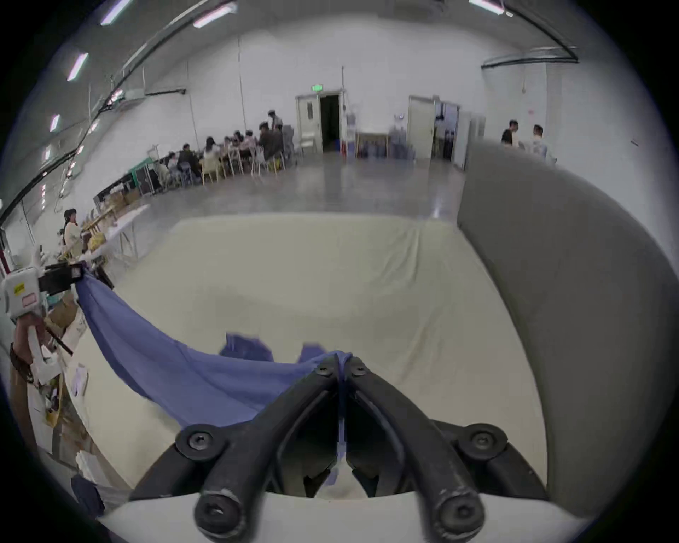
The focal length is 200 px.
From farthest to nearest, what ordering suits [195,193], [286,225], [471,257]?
[195,193]
[286,225]
[471,257]

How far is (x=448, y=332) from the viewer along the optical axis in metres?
0.527

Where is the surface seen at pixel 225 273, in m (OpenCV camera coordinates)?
(-0.481, 0.008, 0.766)

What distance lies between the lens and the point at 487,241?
2.298 ft

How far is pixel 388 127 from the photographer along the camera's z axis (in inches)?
201.47

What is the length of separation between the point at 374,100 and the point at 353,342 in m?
6.825

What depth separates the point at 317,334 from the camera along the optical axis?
0.553 m

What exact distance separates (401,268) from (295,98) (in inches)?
274.21

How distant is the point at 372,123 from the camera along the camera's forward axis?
5.092 meters

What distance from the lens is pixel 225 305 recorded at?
635 mm

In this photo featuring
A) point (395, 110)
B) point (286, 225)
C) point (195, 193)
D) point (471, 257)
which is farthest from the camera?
point (395, 110)

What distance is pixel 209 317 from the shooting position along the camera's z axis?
59.1 cm

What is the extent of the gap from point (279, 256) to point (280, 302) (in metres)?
0.261

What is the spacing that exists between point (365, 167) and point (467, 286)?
4411 mm

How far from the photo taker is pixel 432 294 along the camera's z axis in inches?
25.35

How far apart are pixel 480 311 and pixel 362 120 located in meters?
6.602

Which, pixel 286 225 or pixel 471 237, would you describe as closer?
pixel 471 237

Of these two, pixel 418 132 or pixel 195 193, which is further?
pixel 418 132

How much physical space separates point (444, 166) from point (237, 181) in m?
5.683

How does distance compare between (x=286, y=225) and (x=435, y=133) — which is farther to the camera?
(x=435, y=133)

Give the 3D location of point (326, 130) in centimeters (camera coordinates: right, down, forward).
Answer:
(-42.9, -472.8, 564.5)

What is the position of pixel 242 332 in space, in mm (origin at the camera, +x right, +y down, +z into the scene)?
(-297, 188, 553)

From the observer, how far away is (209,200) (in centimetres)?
313.9
